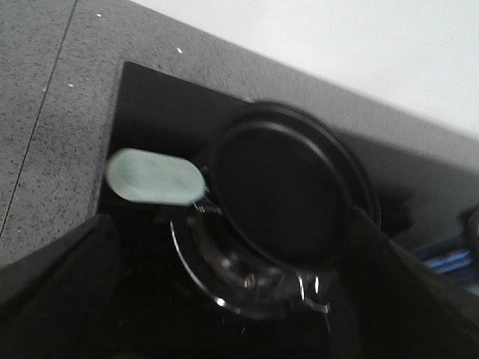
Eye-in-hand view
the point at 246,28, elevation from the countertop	3.2 cm
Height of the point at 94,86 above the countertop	0.0 cm
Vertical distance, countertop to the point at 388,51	9.3 cm
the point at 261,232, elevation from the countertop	7.6 cm
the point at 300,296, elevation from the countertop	1.8 cm
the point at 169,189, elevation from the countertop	11.7 cm
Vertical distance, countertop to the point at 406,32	12.8 cm
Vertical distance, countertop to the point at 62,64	0.0 cm
